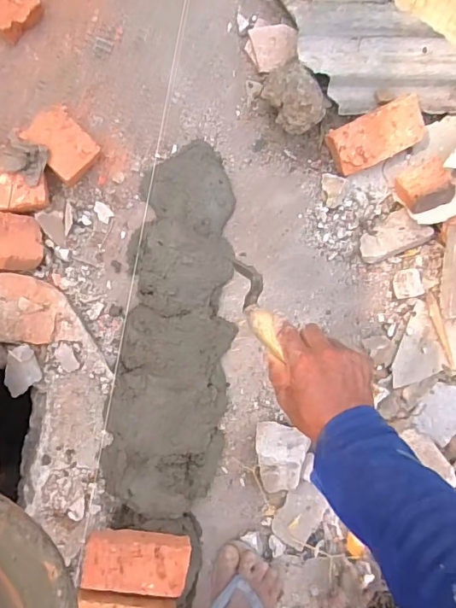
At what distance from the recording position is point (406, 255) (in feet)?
3.069

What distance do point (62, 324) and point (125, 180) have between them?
27.5 cm

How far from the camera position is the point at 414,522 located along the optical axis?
1.213 ft

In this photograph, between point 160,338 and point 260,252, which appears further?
point 260,252

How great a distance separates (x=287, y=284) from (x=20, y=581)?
2.009 ft

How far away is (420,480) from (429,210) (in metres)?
0.607

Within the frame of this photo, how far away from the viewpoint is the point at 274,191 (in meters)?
0.901

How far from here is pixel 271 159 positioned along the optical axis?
902 mm

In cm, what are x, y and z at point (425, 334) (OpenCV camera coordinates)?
(37.3, 5.7, 91.9)

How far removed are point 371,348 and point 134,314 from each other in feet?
1.409

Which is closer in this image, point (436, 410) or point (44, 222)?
point (44, 222)

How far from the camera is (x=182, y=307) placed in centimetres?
80.6

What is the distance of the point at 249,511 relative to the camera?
862 millimetres

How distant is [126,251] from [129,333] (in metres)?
0.146

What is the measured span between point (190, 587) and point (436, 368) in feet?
1.939

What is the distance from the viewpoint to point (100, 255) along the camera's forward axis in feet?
2.766

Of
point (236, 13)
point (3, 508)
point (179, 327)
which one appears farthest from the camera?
point (236, 13)

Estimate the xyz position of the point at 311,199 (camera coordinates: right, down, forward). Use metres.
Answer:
(0.155, -0.194, 0.906)

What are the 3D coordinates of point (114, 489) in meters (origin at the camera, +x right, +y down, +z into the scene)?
(-0.190, 0.310, 0.815)

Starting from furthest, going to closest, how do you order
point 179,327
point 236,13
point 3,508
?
1. point 236,13
2. point 179,327
3. point 3,508

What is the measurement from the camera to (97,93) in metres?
0.852

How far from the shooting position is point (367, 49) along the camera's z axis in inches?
33.83

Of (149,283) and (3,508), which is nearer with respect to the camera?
(3,508)
